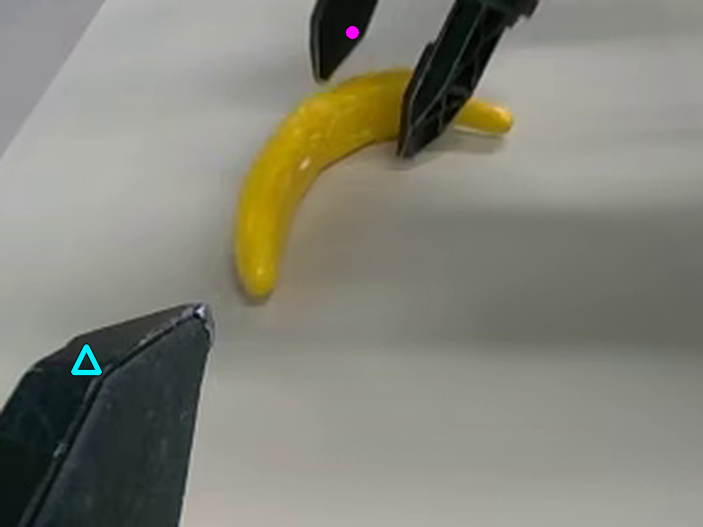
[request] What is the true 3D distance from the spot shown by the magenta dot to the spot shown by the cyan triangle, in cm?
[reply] Estimated: 38.0 cm.
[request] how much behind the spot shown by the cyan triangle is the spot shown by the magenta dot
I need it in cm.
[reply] by 36.2 cm
